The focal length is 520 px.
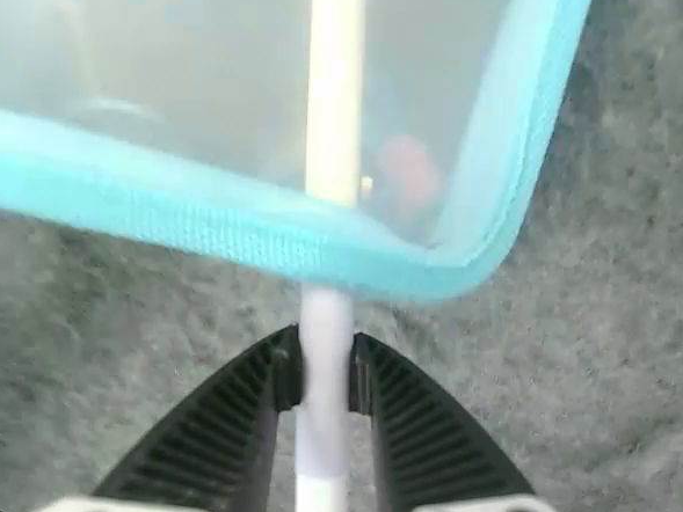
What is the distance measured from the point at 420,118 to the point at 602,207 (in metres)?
0.075

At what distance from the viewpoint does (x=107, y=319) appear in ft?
0.712

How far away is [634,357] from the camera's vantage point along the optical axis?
212 millimetres

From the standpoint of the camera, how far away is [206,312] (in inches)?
8.39

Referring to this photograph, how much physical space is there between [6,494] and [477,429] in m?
0.260

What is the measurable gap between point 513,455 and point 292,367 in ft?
0.511

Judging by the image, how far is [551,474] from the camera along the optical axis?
0.769 feet

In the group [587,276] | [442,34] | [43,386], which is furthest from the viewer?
[43,386]

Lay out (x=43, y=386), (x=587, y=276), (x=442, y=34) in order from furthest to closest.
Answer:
(x=43, y=386) > (x=587, y=276) > (x=442, y=34)

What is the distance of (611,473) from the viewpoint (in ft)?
0.764

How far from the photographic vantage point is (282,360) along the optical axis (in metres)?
0.118

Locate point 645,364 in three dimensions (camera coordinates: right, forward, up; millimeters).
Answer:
(126, 212, -45)

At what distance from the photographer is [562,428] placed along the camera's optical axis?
22.5 cm

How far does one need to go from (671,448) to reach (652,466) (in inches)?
0.47

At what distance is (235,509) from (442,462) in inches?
1.37

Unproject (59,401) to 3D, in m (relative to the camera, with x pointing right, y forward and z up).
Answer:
(-0.123, 0.234, -0.064)

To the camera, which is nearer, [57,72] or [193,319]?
[57,72]

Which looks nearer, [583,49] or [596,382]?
[583,49]

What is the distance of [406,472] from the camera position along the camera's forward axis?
8.8 centimetres

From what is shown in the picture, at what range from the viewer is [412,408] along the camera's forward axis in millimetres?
104

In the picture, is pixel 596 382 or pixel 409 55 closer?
pixel 409 55

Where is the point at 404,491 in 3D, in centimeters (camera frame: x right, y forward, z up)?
(1.0, 8.4, -3.8)

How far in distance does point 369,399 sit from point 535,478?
160 mm
